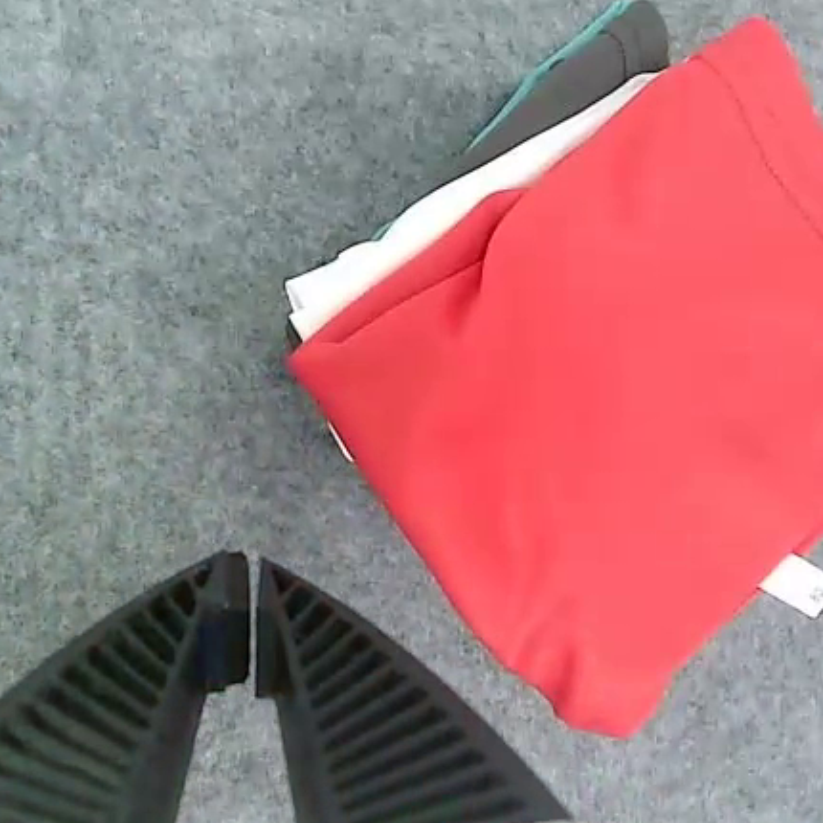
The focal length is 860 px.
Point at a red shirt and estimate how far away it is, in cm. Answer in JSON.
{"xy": [634, 360], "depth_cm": 24.4}
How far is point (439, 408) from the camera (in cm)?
24.0
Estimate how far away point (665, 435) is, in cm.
24.6
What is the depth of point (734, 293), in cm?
24.8
